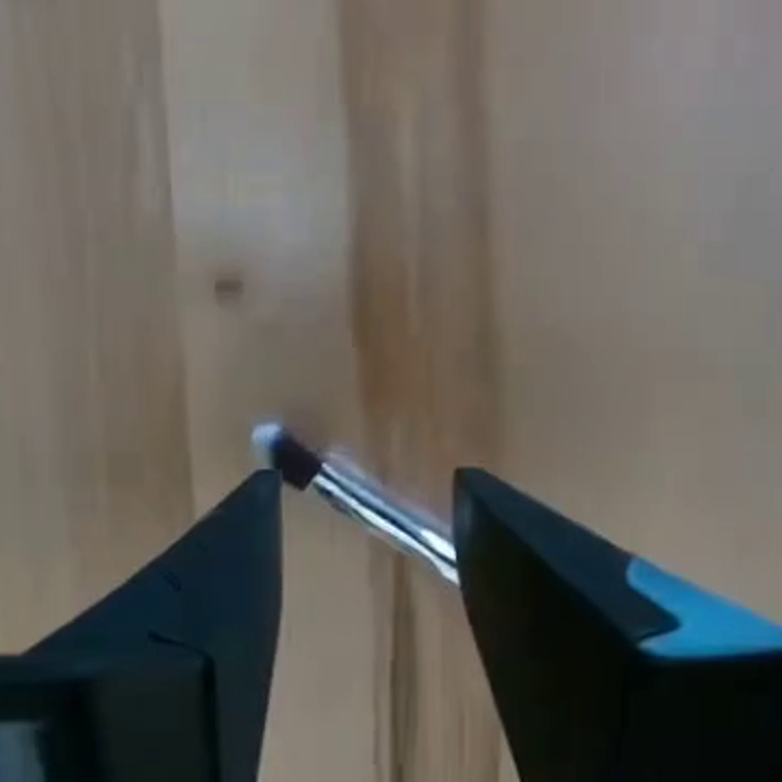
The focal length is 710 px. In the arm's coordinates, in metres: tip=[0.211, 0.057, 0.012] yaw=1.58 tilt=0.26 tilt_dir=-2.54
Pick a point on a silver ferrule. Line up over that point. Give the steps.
Silver ferrule: pixel (370, 505)
Spot straight below the gripper: (382, 501)
Gap right in the image ≈ -0.002 m
Gap up in the image ≈ -0.001 m
Image right, in the arm's axes = (cos(yaw), sin(yaw)) = (cos(1.58), sin(1.58)) = (-0.009, 1.000)
Image up, in the arm's axes = (-sin(yaw), cos(yaw)) = (-1.000, -0.009)
Move = gap right × image right + gap up × image up = -0.002 × (-0.009, 1.000) + (-0.001) × (-1.000, -0.009) = (0.001, -0.002) m
Target = tip + move = (0.211, 0.057) + (0.001, -0.002) = (0.212, 0.055) m
Length of the move = √(0.001² + (-0.002)²) = 0.002 m
Lined up to begin with (within 0.02 m)? 0.002 < 0.02, so yes
